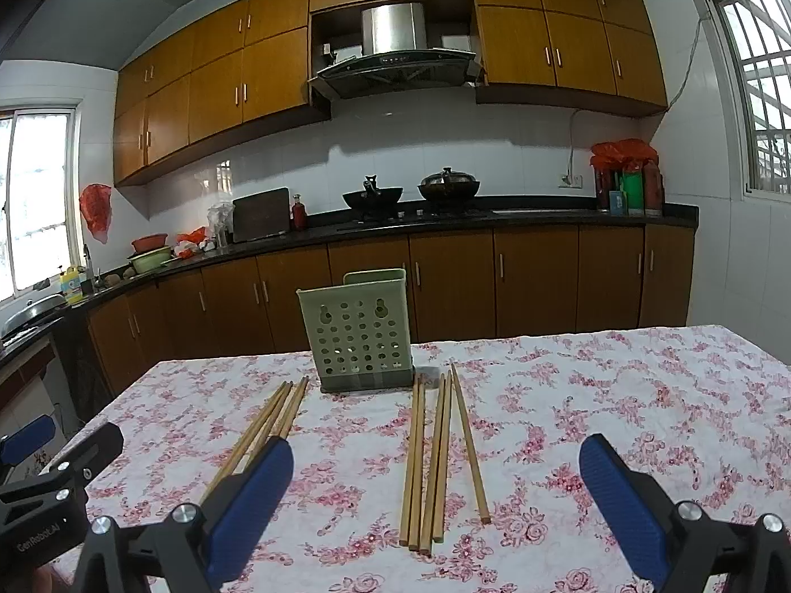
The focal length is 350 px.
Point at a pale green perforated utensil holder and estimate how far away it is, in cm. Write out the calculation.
Pixel: (359, 337)
Edge pixels: (350, 273), (361, 390)
Size in the image = √((361 − 350)² + (390 − 273)²) = 118 px
Actual size ≈ 15.7 cm
Depth = focal length × actual size / size in the image = 350 × 15.7 / 118 = 46.6 cm
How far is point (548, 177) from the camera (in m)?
1.898
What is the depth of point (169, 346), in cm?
164.5
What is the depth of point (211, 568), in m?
0.052
